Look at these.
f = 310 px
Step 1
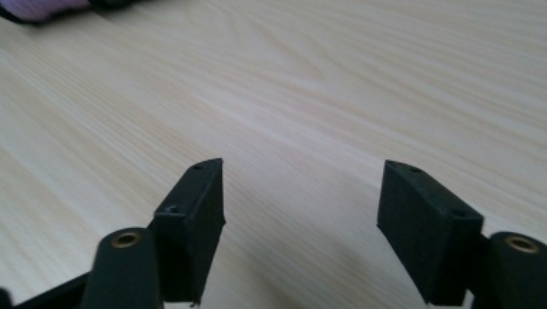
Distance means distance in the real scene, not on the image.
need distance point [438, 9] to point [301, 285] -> 199 mm.
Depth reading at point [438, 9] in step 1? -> 207 mm.
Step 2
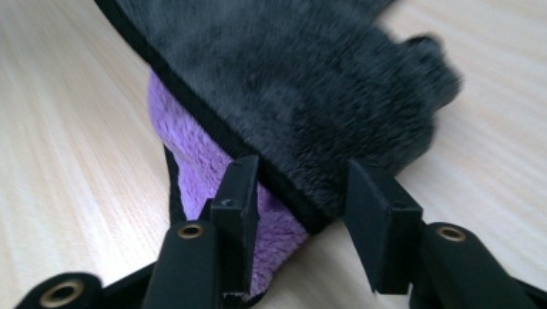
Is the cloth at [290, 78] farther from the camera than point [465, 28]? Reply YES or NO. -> NO.
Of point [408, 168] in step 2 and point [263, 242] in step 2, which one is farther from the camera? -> Point [408, 168] in step 2.
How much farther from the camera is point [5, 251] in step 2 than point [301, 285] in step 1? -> 24 mm.
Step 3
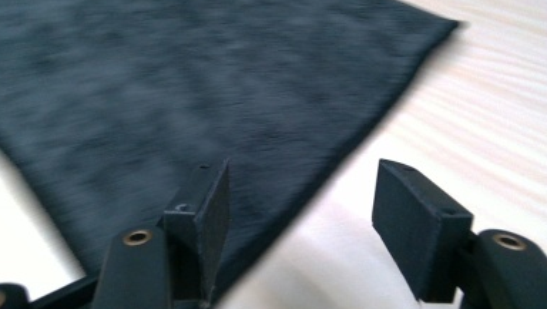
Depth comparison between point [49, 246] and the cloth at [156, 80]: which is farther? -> The cloth at [156, 80].
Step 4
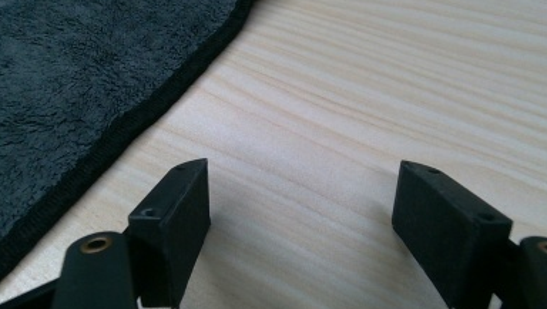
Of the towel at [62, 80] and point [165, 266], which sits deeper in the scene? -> The towel at [62, 80].
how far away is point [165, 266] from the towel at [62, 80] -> 114 mm.
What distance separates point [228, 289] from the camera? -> 95 mm.
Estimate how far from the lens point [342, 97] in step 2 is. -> 106 mm.
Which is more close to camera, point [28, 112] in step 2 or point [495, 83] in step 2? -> Point [495, 83] in step 2.
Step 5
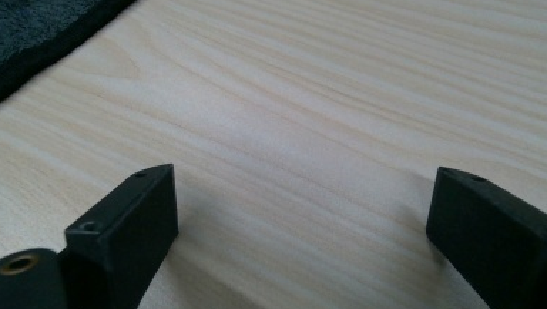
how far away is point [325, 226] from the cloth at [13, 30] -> 164 mm.
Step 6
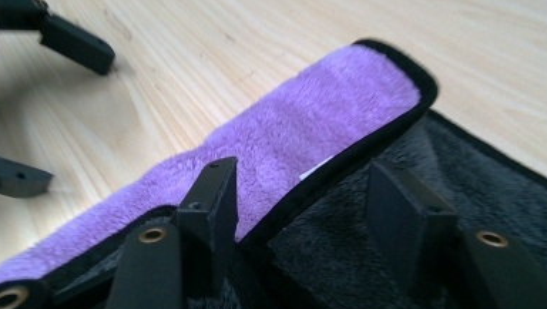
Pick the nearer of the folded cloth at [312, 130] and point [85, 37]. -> The folded cloth at [312, 130].
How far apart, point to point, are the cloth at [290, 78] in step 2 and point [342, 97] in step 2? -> 21 mm.
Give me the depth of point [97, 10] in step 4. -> 159 mm.
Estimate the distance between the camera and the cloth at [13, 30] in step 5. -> 142 mm.
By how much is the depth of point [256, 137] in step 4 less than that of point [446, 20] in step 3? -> 125 mm.
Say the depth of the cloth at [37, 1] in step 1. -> 191 mm.
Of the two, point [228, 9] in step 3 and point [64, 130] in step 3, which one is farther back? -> Point [228, 9] in step 3.
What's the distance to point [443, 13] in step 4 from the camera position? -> 166 mm.
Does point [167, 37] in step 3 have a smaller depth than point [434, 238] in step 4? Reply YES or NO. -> NO.
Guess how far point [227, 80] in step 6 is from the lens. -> 203 mm.
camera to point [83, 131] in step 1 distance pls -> 160 mm.
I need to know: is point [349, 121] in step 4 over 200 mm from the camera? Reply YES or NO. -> NO.
